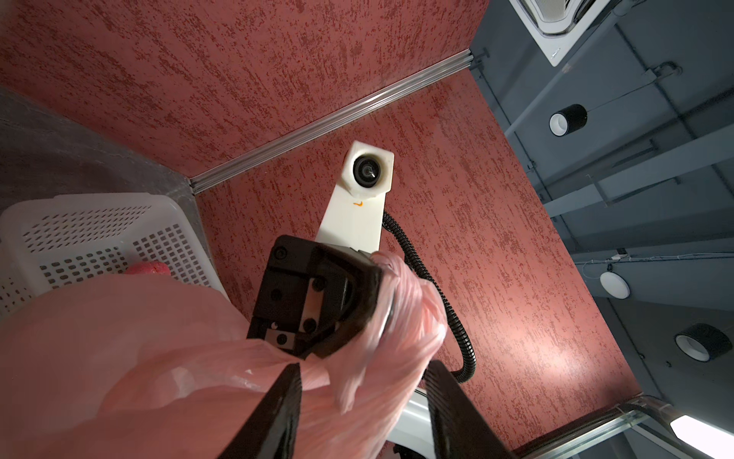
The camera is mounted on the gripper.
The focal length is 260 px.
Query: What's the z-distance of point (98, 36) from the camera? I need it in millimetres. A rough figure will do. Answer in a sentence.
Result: Point (98, 36) sits about 386 millimetres away.
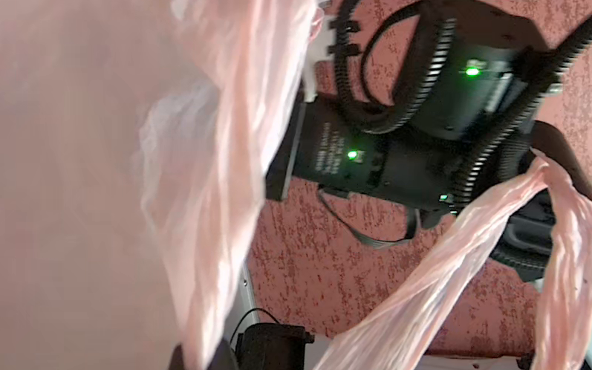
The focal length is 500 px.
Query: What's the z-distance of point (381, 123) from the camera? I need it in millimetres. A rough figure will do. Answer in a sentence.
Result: Point (381, 123) sits about 308 millimetres away.
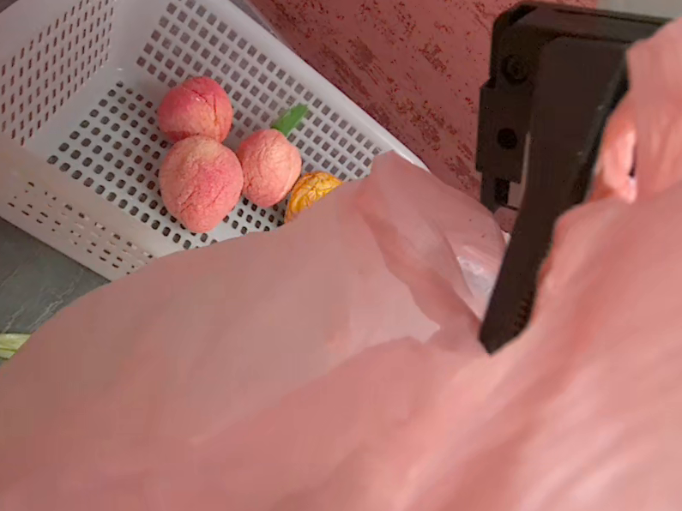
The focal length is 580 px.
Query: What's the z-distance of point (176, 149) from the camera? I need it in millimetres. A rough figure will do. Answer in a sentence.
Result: Point (176, 149) sits about 468 millimetres away.
